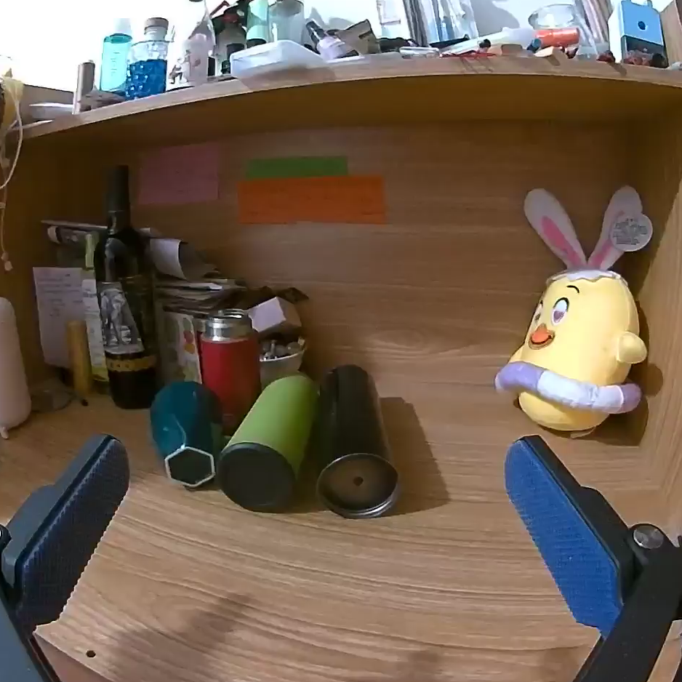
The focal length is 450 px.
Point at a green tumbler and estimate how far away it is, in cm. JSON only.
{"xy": [259, 460], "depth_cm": 33.1}
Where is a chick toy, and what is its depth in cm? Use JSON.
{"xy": [579, 348], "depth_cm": 38.3}
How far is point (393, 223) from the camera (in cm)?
56.7
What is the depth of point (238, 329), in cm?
45.1
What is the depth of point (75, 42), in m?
0.66
